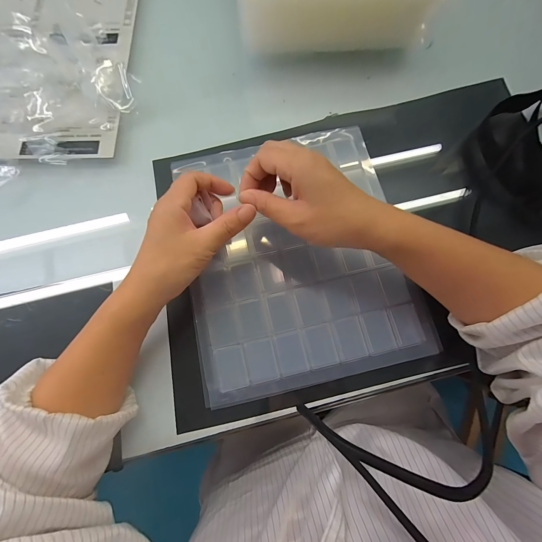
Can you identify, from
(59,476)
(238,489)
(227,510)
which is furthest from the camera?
(238,489)

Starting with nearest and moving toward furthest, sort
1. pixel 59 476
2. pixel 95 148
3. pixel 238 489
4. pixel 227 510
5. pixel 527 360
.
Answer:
pixel 59 476, pixel 527 360, pixel 227 510, pixel 238 489, pixel 95 148

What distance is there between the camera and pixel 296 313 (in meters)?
0.286

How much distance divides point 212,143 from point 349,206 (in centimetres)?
31.9

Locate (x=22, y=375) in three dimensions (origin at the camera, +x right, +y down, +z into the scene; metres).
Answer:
(-0.207, 0.087, 0.227)

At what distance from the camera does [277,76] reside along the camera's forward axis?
429 mm

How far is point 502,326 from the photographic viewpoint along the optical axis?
0.209 meters

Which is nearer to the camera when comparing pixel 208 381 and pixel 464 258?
pixel 464 258

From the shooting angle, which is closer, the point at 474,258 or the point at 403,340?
the point at 474,258

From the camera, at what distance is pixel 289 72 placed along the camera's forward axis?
0.424 m

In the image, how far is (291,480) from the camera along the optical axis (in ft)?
0.777

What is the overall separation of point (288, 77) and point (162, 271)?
386 mm

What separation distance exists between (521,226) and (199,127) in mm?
460

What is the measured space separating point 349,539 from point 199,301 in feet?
0.718

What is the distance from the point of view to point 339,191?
211 millimetres

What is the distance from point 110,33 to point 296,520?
0.606 m

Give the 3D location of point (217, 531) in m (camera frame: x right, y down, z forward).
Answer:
(-0.044, 0.214, 0.224)

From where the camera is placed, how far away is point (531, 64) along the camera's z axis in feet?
2.059

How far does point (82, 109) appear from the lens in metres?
0.358

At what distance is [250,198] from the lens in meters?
0.240

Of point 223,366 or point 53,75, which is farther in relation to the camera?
point 53,75

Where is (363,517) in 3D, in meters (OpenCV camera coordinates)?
(0.061, 0.163, 0.181)

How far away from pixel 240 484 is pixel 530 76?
38.93 inches
